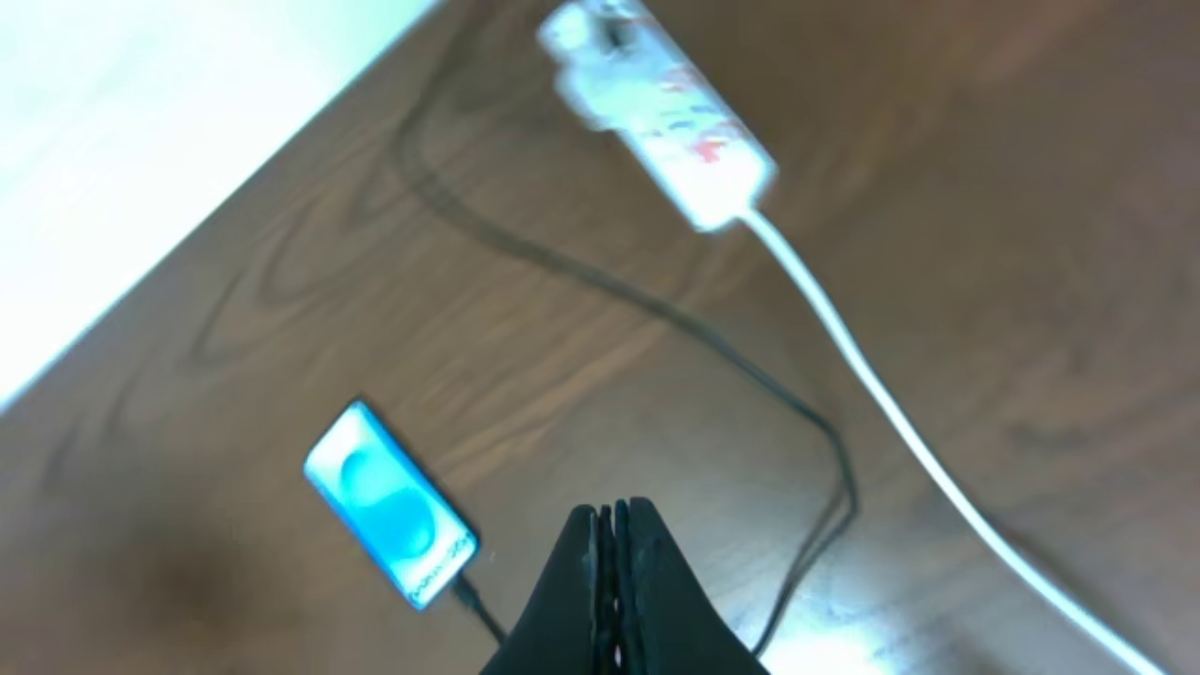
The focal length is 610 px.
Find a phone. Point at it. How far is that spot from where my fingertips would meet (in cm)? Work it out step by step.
Where the fingertips would meet: pixel (592, 558), depth ≈ 9.5 cm
Phone: pixel (390, 505), depth ≈ 47.8 cm
Forward = object depth - fingertip depth = 47.8 - 9.5 = 38.3 cm
Right of the fingertips ≈ -16.0 cm
Down from the fingertips ≈ 10.0 cm
Total distance = √(forward² + right² + down²) = √(38.3² + (-16.0)² + 10.0²) = 42.7 cm
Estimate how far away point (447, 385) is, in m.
0.485
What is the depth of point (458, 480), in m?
0.474
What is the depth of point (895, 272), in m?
0.411
